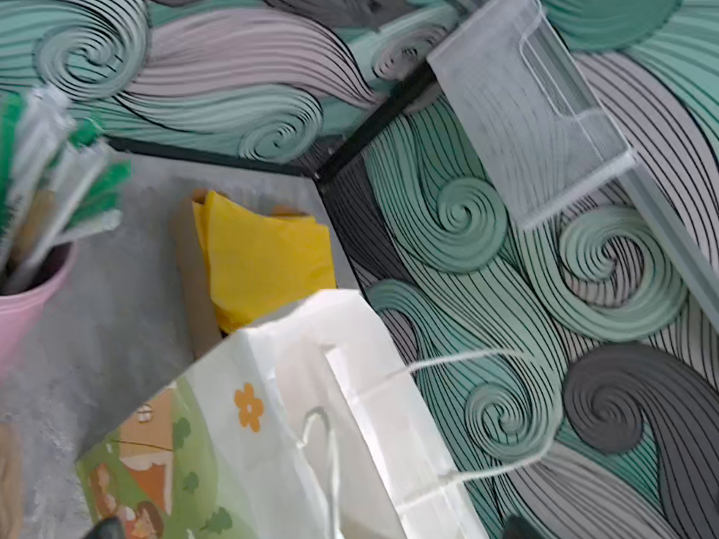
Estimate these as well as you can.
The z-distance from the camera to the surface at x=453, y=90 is 69.9 cm.
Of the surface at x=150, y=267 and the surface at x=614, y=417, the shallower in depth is the surface at x=150, y=267.
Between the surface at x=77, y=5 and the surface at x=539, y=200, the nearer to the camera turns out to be the surface at x=77, y=5.
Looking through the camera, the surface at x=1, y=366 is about 38.1 cm away.
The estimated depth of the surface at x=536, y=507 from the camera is 76.5 cm.
